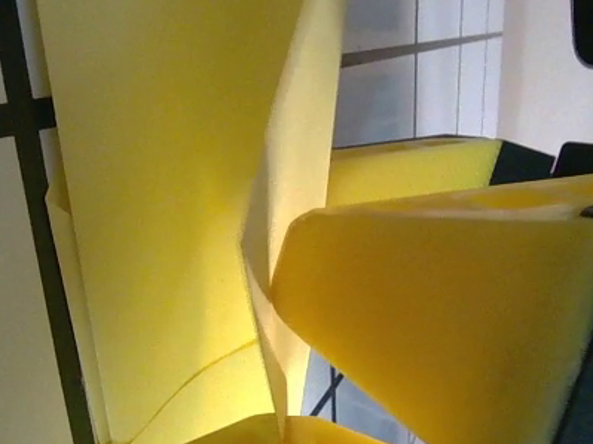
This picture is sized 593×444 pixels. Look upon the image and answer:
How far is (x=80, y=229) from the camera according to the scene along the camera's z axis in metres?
0.084

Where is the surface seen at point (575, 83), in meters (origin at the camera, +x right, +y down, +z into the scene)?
(0.255, -0.126, 0.545)

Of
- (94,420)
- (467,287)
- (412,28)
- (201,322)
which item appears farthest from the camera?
(412,28)

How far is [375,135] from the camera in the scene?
205 millimetres

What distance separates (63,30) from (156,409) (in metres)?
0.066

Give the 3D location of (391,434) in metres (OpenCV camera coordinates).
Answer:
(0.042, 0.095, 0.263)

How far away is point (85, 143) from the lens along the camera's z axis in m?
0.083

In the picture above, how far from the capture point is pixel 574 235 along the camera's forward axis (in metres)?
0.062

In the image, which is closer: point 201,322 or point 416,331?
point 416,331

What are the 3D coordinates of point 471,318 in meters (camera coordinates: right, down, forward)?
(0.020, 0.011, 0.067)

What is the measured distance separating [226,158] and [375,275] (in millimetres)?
54

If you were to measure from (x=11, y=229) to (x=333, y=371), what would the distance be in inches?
5.22

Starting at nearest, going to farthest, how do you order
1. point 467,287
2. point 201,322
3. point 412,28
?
point 467,287 → point 201,322 → point 412,28

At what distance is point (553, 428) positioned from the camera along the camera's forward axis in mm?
64

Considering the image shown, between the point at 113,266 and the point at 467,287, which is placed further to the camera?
the point at 113,266

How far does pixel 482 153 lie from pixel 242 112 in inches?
2.18

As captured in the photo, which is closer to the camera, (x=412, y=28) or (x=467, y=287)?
(x=467, y=287)

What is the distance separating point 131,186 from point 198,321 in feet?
0.111

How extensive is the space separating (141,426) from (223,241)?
39 millimetres

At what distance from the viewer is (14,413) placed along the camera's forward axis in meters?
0.076

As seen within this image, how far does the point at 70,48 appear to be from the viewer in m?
0.079

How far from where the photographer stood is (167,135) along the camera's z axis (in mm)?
100

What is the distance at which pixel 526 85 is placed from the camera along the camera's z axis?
55.8 centimetres
